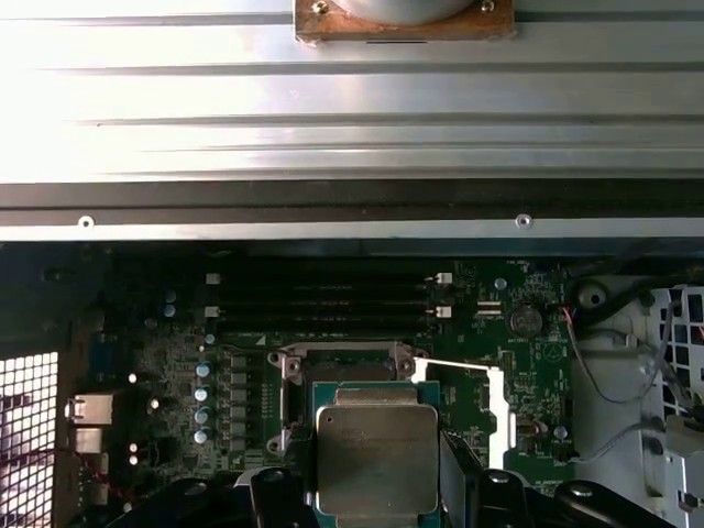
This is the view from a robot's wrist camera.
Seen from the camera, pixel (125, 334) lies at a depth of 28.1 centimeters.
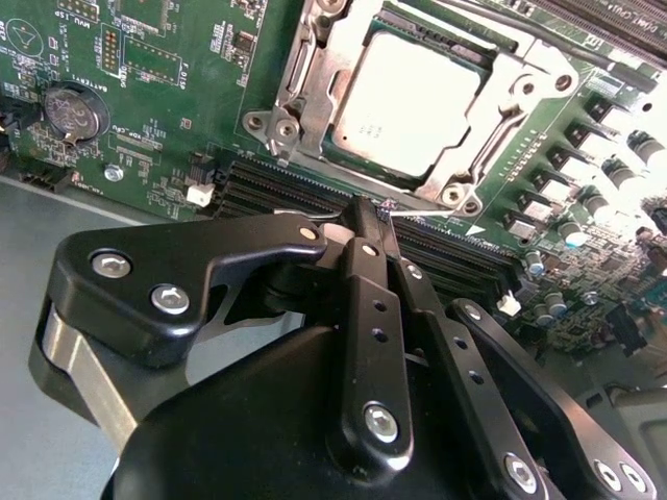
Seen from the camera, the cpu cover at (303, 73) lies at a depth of 13.7 centimeters.
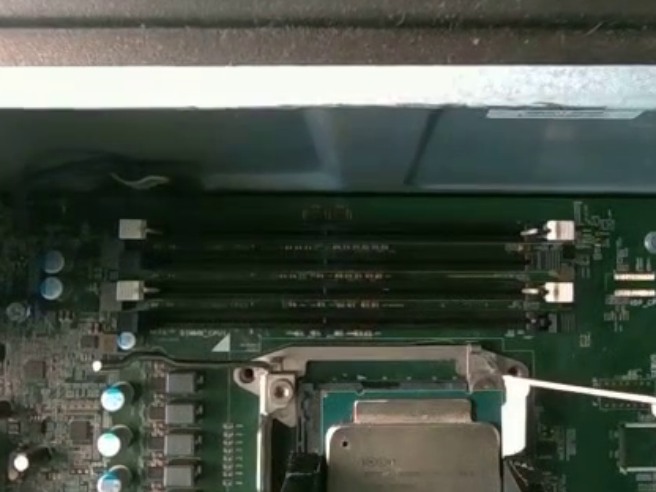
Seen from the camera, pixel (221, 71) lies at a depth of 7.6 centimeters.
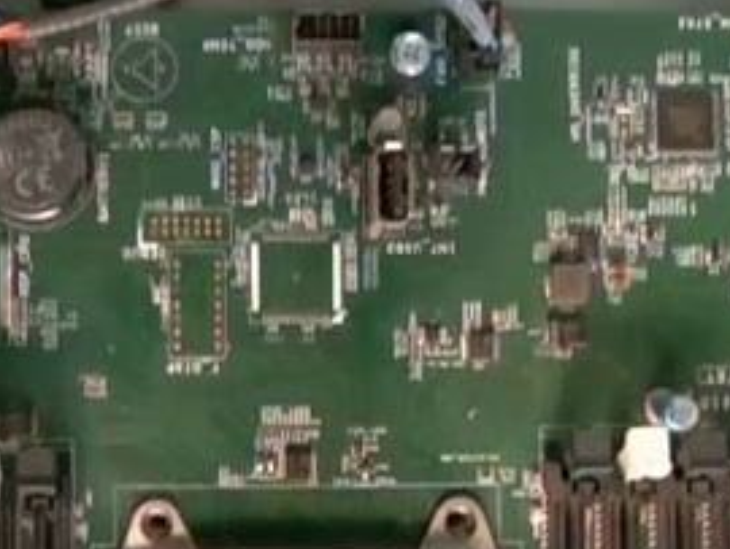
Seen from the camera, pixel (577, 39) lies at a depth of 20.8 centimeters.
